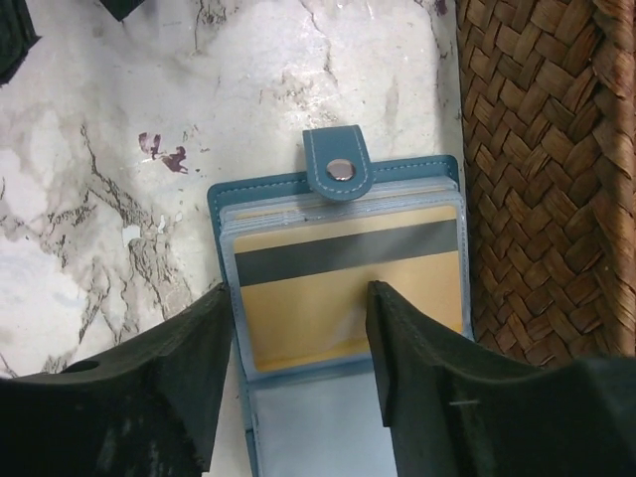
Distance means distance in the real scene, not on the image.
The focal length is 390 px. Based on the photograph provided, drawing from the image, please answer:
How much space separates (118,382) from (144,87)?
0.123 m

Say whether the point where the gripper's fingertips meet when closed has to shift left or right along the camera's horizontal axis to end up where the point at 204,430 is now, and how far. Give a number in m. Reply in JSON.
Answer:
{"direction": "left", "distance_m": 0.026}

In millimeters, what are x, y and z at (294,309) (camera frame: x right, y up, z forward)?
(-10, -25, 145)

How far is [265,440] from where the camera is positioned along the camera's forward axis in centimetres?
14.8

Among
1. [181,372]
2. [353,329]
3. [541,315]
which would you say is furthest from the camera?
[353,329]

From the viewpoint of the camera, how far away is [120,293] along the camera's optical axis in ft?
0.505

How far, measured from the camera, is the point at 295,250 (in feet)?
0.468

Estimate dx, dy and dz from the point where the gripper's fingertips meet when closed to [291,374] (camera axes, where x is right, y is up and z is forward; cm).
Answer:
(-0.6, -3.2, 0.2)

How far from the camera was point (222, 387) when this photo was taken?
0.404ft

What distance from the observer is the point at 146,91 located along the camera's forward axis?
14.9 cm

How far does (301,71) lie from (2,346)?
16.0cm

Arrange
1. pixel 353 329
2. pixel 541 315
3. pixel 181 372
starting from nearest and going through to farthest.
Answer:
1. pixel 181 372
2. pixel 541 315
3. pixel 353 329

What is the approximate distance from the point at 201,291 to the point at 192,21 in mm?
106

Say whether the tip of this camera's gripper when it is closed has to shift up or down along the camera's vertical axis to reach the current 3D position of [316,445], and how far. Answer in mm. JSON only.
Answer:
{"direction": "down", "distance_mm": 59}

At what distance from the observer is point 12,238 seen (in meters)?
0.147

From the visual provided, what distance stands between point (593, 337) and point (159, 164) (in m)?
0.155

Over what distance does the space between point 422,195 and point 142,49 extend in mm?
121

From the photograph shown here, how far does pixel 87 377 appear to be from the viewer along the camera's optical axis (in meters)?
0.066

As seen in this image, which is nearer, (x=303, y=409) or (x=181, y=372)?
(x=181, y=372)

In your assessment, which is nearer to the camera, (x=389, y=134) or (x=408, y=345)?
(x=408, y=345)

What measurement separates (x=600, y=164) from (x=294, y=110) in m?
0.106

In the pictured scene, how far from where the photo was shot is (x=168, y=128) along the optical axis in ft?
0.495

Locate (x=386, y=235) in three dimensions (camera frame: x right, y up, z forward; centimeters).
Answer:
(2.4, 0.2, 14.7)

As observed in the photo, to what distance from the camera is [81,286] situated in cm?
15.2

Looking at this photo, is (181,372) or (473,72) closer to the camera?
(181,372)

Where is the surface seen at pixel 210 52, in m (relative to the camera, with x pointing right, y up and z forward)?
(-0.043, 0.074, 0.150)

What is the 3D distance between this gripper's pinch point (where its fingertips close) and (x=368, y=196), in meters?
0.044
